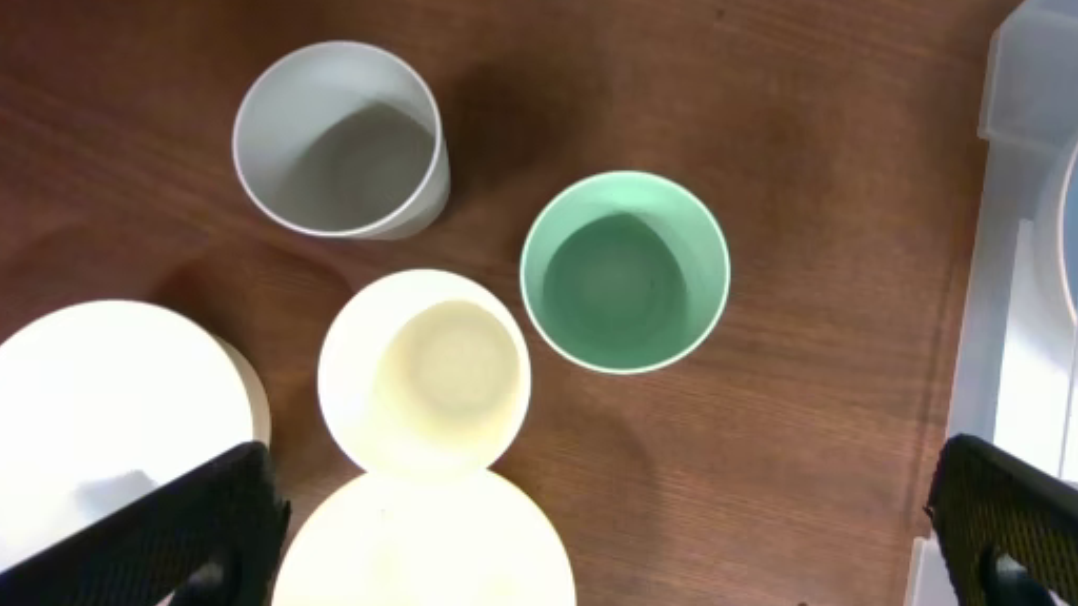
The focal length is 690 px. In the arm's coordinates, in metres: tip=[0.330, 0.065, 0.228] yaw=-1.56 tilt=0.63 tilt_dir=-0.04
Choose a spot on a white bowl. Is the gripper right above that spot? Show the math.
White bowl: pixel (110, 398)
Where the gripper would land: (590, 391)
Offset right in the picture ≈ -0.224 m
Offset up in the picture ≈ -0.006 m
Picture right, in the arm's axes = (cos(yaw), sin(yaw)) = (cos(-1.56), sin(-1.56)) = (0.011, -1.000)
Picture up, in the arm's axes = (-sin(yaw), cos(yaw)) = (1.000, 0.011)
Move = offset right × picture right + offset up × picture up = -0.224 × (0.011, -1.000) + (-0.006) × (1.000, 0.011) = (-0.008, 0.224) m
Target = tip + move = (0.330, 0.065) + (-0.008, 0.224) = (0.322, 0.289) m
Length of the move = √((-0.008)² + 0.224²) = 0.224 m
Lined up (within 0.02 m)? 0.224 ≥ 0.02, so no
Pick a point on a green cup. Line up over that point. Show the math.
Green cup: pixel (624, 264)
Where the gripper would land: (590, 391)
Offset right in the picture ≈ 0.015 m
Offset up in the picture ≈ 0.062 m
Picture right, in the arm's axes = (cos(yaw), sin(yaw)) = (cos(-1.56), sin(-1.56)) = (0.011, -1.000)
Picture up, in the arm's axes = (-sin(yaw), cos(yaw)) = (1.000, 0.011)
Move = offset right × picture right + offset up × picture up = 0.015 × (0.011, -1.000) + 0.062 × (1.000, 0.011) = (0.062, -0.014) m
Target = tip + move = (0.330, 0.065) + (0.062, -0.014) = (0.392, 0.051) m
Length of the move = √(0.062² + (-0.014)²) = 0.064 m
Lined up before moving (within 0.02 m)? 0.064 ≥ 0.02, so no
